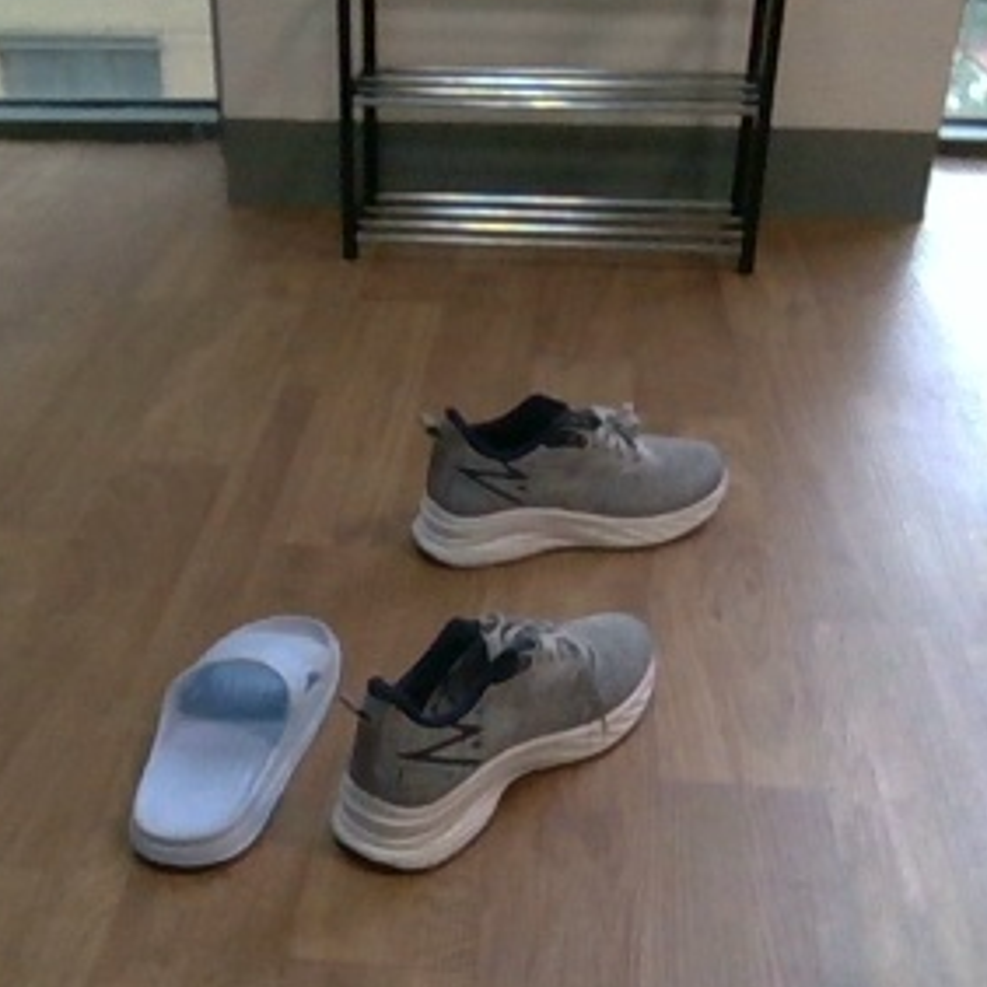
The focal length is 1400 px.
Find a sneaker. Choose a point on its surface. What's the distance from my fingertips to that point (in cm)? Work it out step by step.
Where the fingertips would meet: at (506, 952), depth ~ 10.0 cm
Sneaker: at (509, 694), depth ~ 86.5 cm
Forward = object depth - fingertip depth = 86.5 - 10.0 = 76.5 cm
Right of the fingertips ~ 6.2 cm
Down from the fingertips ~ 1.2 cm
Total distance = sqrt(forward**2 + right**2 + down**2) = sqrt(76.5**2 + 6.2**2 + 1.2**2) = 76.8 cm
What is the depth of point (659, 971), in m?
0.77
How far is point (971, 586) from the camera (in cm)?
111.2
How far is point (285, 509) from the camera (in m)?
1.23
